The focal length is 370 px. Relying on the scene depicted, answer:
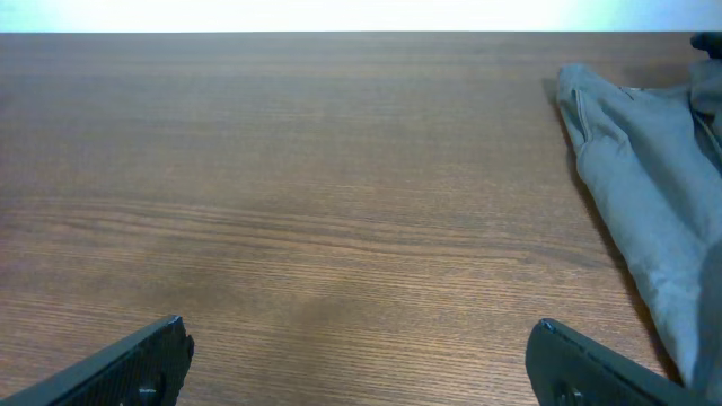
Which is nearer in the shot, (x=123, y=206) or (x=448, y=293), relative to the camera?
(x=448, y=293)

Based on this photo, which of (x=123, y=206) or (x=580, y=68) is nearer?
(x=123, y=206)

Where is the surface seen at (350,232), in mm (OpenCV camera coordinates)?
(-6, 25, 288)

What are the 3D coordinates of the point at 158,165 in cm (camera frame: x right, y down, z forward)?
(-19.6, -3.6, 35.9)

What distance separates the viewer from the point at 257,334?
0.23 meters

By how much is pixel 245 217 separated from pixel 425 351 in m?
0.18

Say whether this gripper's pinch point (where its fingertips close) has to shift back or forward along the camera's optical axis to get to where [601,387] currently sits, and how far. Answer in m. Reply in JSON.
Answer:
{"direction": "back", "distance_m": 0.026}

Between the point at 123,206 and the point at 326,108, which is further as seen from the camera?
the point at 326,108

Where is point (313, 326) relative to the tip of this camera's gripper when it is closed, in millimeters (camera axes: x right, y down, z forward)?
(-28, 45, 140)

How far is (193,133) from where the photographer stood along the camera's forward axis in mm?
395

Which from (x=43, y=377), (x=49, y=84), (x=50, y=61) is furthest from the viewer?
(x=50, y=61)

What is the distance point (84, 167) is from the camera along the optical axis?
0.36 metres

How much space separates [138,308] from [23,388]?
0.07 meters

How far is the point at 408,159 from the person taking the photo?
34.7cm

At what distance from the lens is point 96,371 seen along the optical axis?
64 millimetres

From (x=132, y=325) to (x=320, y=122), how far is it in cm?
25.5

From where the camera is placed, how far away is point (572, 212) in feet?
0.95

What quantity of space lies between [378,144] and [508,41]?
0.30m

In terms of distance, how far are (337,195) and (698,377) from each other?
0.26 m

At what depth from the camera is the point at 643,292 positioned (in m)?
0.23

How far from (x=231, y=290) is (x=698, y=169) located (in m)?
0.36

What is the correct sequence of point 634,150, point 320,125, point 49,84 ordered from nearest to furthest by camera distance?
point 634,150, point 320,125, point 49,84

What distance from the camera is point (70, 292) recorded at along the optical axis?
0.26 meters

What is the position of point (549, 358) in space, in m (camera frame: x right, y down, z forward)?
(0.045, 0.037, 0.085)

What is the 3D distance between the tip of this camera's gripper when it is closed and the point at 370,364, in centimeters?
13.6

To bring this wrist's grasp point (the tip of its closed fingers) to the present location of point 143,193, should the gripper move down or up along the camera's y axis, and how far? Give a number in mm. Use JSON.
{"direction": "up", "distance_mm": 42}

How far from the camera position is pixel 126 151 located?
37.8 cm
